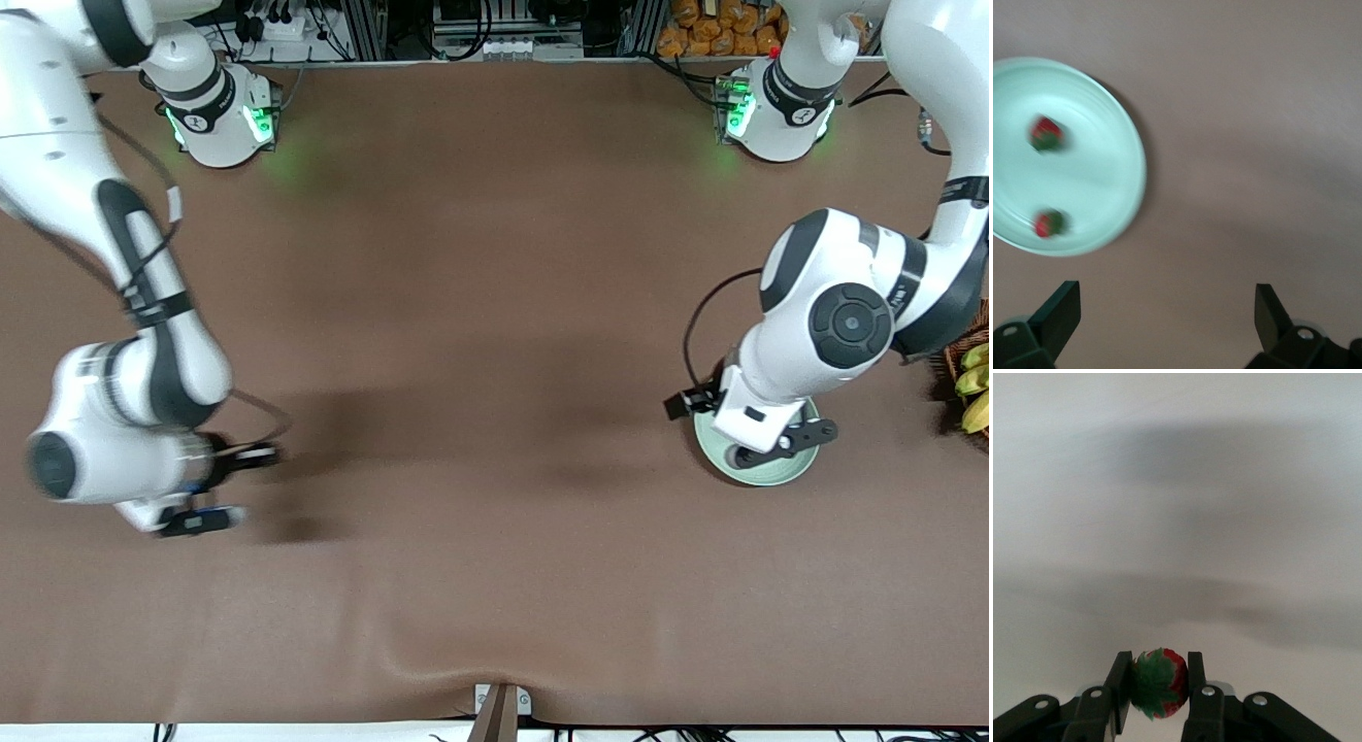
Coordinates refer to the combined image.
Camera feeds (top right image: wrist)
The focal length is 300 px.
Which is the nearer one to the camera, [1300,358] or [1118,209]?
[1300,358]

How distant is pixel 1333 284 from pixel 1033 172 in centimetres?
38.0

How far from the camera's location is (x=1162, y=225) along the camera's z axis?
345 mm

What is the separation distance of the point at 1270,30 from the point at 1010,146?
289 millimetres

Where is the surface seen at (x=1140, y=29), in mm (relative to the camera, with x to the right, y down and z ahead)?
(-36, -149, 288)

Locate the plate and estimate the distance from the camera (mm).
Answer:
(1117, 142), 309 mm

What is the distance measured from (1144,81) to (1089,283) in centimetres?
24.8

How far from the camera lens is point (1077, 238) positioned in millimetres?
333

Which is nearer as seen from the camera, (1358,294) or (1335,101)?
(1335,101)

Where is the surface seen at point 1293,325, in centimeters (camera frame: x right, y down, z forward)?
(4.5, 5.5, 11.3)

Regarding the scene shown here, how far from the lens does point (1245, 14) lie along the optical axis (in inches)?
11.12

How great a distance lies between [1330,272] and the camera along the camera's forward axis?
360 millimetres

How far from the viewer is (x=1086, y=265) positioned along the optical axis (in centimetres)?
36.2

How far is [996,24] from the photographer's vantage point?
0.952ft

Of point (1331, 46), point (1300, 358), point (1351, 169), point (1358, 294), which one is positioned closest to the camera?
point (1300, 358)

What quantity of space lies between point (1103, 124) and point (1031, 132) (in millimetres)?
68

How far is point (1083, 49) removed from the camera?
0.29m

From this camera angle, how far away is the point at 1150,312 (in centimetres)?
37.9
